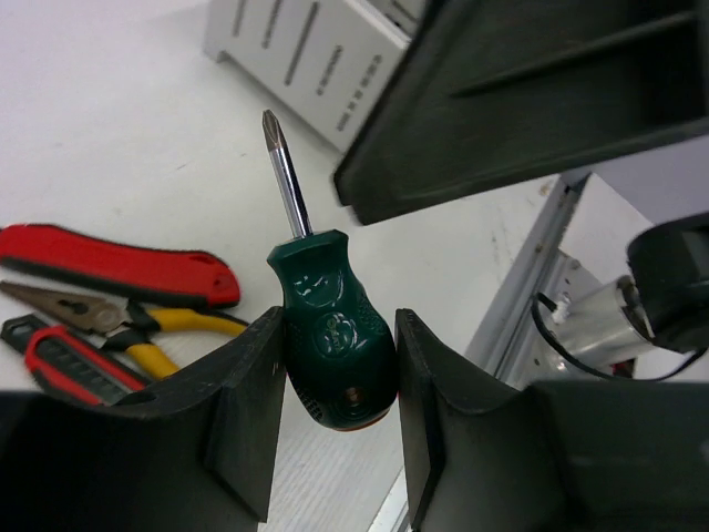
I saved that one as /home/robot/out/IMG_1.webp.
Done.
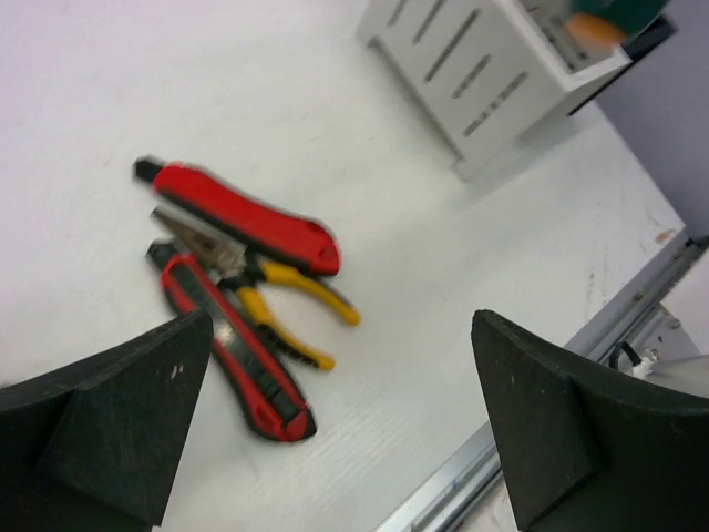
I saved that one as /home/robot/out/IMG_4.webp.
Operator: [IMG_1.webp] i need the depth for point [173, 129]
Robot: about 353 mm
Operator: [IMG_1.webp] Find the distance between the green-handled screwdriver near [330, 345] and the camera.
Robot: about 123 mm
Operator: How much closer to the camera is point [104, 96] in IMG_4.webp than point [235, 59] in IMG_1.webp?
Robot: 79 mm
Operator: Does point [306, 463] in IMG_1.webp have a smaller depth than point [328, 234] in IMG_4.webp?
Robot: yes
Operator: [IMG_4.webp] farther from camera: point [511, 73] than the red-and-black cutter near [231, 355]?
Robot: yes
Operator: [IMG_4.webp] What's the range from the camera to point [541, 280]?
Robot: about 418 mm
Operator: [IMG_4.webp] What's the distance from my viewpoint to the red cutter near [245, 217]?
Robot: about 302 mm
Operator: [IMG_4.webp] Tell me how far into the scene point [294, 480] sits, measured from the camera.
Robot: about 272 mm
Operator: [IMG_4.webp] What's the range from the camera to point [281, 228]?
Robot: about 308 mm
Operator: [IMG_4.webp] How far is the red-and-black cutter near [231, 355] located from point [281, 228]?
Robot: about 94 mm
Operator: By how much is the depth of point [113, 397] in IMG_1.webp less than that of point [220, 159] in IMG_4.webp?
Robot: 100 mm
